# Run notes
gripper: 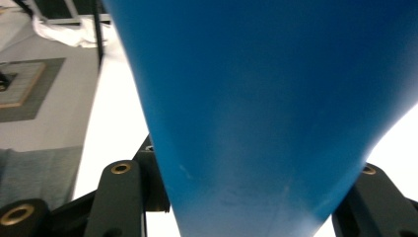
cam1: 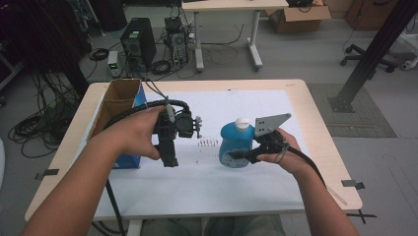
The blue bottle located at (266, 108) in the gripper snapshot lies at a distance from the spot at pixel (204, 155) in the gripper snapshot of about 19 millimetres.
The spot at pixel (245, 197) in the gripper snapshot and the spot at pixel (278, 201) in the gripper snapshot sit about 9 millimetres from each other.
